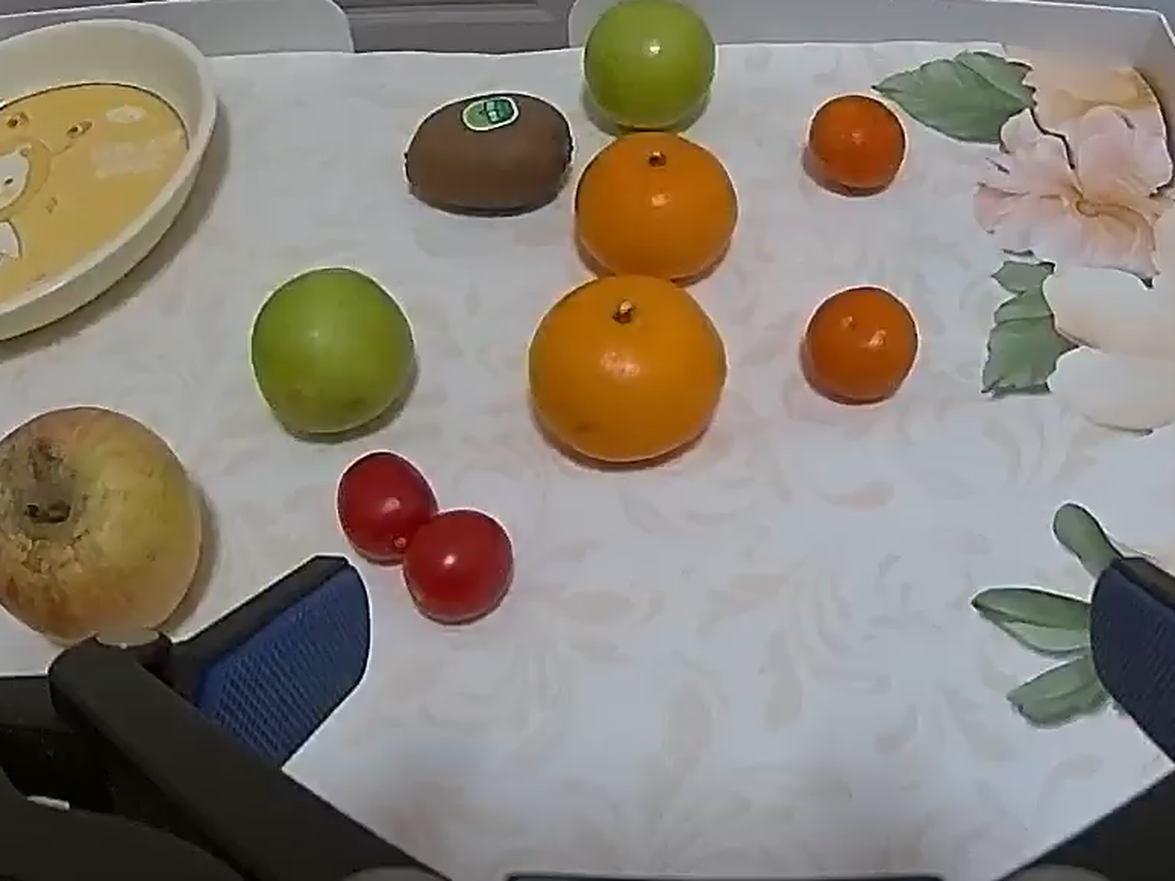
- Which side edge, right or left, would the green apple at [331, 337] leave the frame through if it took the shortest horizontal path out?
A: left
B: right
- A: left
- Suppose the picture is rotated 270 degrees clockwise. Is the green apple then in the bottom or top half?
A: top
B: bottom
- B: bottom
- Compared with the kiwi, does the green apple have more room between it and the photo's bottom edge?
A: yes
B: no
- B: no
